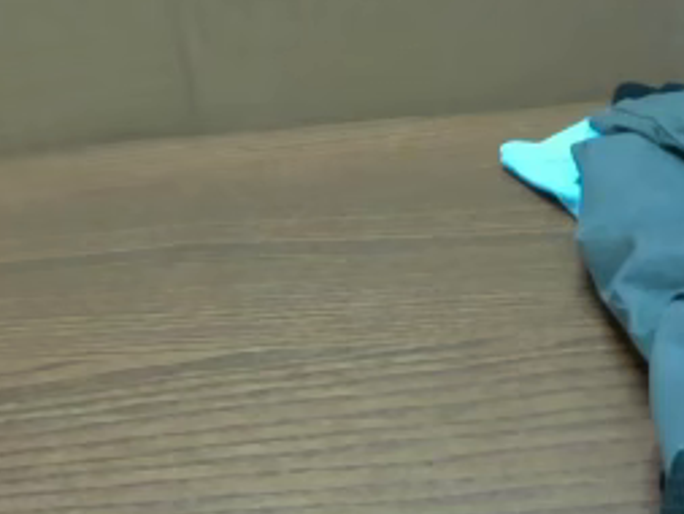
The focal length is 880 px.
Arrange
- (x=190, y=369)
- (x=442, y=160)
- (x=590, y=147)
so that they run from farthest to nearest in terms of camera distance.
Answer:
(x=442, y=160)
(x=590, y=147)
(x=190, y=369)

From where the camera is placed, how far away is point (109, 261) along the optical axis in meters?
0.497

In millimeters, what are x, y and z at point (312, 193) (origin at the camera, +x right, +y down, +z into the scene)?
(-19, -40, 545)

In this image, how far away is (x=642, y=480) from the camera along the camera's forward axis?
0.338m

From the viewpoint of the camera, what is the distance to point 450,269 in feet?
1.521

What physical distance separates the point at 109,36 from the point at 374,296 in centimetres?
29.8

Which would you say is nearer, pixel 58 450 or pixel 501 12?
pixel 58 450

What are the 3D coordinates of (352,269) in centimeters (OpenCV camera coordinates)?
(0.5, 0.6, 47.0)

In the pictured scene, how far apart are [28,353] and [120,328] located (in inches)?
1.82

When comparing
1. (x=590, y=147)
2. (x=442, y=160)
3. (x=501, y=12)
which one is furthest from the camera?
(x=501, y=12)

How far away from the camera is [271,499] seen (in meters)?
0.340

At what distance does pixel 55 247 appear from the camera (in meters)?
0.513

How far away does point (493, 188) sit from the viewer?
1.751ft

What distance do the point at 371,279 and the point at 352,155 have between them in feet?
0.485

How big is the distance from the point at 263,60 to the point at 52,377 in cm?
30.0

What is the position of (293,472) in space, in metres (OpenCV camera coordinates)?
(-0.020, 0.083, 0.351)

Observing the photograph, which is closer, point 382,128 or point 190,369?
point 190,369

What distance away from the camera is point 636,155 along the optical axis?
45.9 cm

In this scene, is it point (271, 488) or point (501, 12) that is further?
point (501, 12)

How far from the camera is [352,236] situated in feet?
1.631

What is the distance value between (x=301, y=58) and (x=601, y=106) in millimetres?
211

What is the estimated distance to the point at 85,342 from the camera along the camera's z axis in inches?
17.00

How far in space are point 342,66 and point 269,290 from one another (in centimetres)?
23.1
